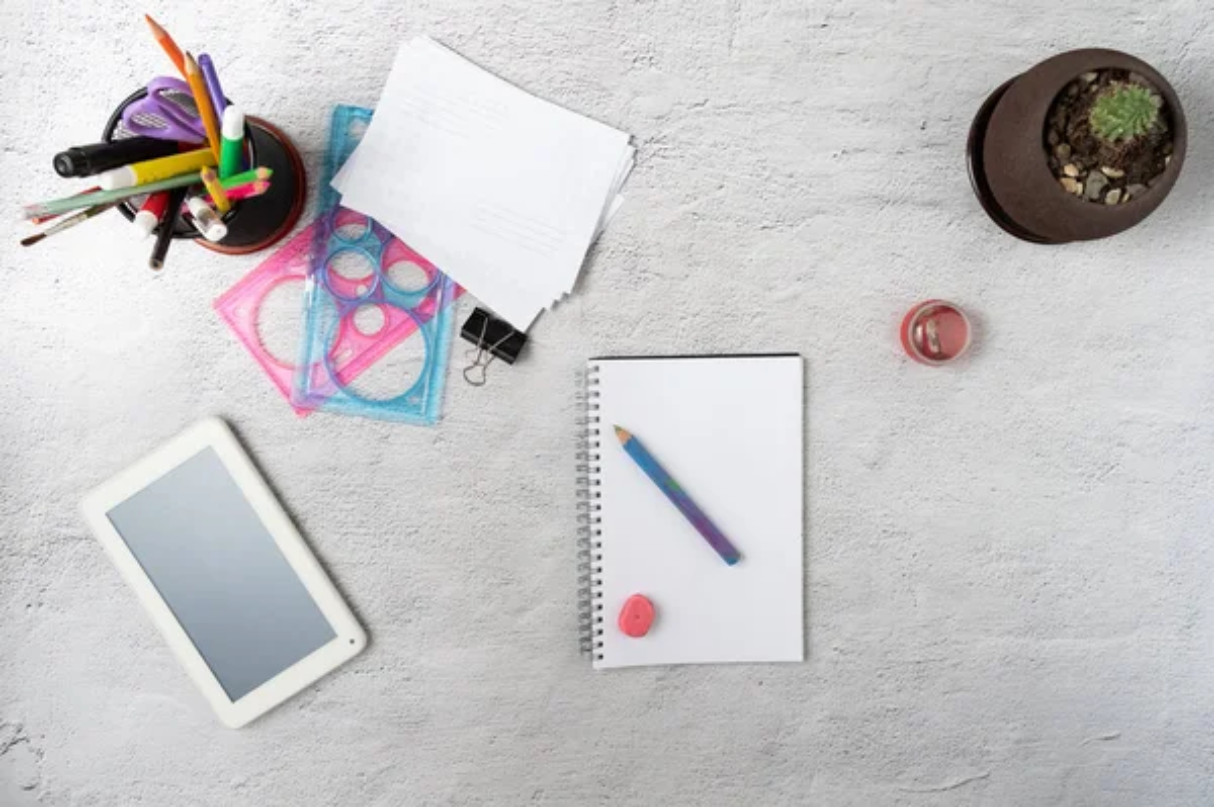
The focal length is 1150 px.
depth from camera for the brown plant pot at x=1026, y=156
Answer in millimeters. That's 698 mm.
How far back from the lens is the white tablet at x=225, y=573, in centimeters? Estimated at 77.4 cm.
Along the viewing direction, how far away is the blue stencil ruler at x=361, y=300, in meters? Depth: 0.781 m.
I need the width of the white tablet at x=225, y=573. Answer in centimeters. Looks like 11.2 cm.
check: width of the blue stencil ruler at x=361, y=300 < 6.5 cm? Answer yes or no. no
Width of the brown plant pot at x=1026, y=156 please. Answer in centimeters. It's about 13.5 cm across.
